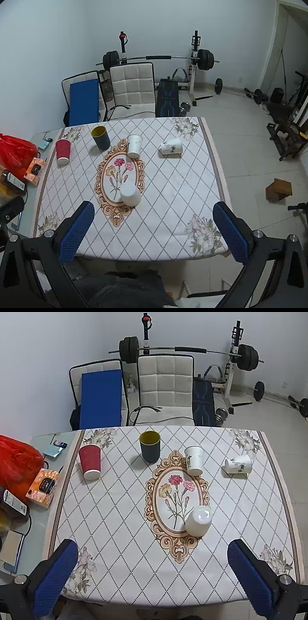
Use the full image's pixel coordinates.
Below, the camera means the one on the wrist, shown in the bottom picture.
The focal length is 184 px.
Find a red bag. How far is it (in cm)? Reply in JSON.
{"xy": [9, 459], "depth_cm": 53.7}
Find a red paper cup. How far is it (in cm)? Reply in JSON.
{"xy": [90, 462], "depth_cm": 62.9}
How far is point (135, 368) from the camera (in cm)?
200.9
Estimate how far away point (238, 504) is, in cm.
57.7
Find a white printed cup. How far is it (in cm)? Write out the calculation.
Position in the image: (194, 460)
Opposite edges: (194, 446), (194, 476)
Span in the image = 476 - 446 = 30 px
True span ≈ 10.7 cm
Distance from the camera = focal length × true span / span in the image = 184 × 10.7 / 30 = 65.6 cm
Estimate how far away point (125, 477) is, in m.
0.66
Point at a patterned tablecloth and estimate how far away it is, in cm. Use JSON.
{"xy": [120, 522], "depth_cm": 57.0}
